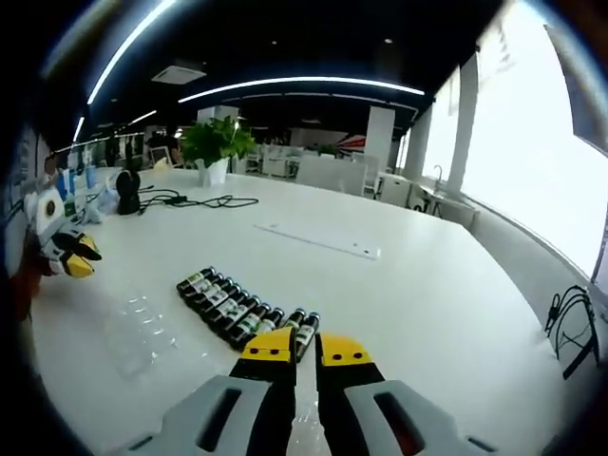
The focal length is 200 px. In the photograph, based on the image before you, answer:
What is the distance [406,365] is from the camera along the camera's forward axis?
0.18 m

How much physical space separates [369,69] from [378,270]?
403.5 centimetres

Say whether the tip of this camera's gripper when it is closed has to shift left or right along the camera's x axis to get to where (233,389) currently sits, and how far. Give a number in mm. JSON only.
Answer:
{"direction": "left", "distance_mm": 38}

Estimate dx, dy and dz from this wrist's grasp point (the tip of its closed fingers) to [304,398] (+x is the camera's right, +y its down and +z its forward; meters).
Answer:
(-0.018, 0.095, 0.011)

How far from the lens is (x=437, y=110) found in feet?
8.82

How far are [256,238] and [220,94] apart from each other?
606.9 centimetres

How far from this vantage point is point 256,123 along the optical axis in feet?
17.45

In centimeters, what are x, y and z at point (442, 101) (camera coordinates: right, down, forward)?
(230.9, -236.5, 241.4)

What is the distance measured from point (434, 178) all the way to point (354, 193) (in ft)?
7.45

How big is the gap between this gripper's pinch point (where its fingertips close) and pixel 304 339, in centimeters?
8.5

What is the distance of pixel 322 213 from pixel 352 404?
23.85 inches

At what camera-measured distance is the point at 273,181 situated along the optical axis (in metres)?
1.05

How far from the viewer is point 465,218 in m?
1.30

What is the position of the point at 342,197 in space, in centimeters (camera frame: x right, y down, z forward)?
(14.0, -17.1, 91.0)

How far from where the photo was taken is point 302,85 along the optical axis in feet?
12.71

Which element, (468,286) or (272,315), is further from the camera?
(468,286)

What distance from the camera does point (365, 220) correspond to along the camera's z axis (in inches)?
24.91

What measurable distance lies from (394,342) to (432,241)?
1.452 feet

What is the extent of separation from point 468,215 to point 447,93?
8.189ft

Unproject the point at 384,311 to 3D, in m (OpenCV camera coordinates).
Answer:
(0.104, 0.111, 0.262)

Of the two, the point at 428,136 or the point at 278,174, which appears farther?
the point at 278,174

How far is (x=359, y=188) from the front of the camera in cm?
122.9

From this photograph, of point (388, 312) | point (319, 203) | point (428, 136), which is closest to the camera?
point (388, 312)

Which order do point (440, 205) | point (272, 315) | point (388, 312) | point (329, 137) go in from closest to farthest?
point (272, 315), point (388, 312), point (440, 205), point (329, 137)

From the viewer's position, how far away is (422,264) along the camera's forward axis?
405 millimetres

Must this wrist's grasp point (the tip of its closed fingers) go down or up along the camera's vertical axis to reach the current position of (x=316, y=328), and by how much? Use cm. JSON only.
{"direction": "down", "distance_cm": 5.4}

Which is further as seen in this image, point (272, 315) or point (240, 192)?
point (240, 192)
